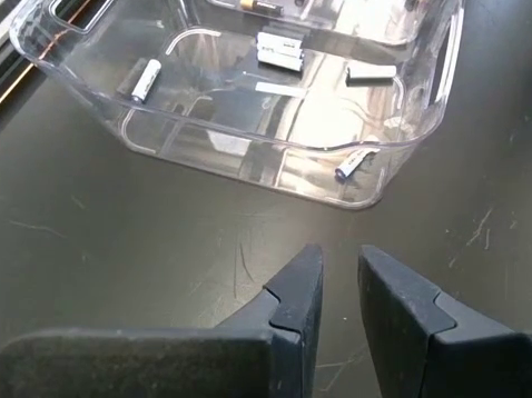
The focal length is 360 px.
Would the silvery-white battery @ <141, 88> need to move right or left in this photo to end up aligned with the gripper?
Answer: right
Are the jaws located left of the white battery @ <271, 58> in this frame?
Answer: no
fingertips short of the white battery @ <271, 58> after moving the gripper 10 cm forward?
Answer: yes
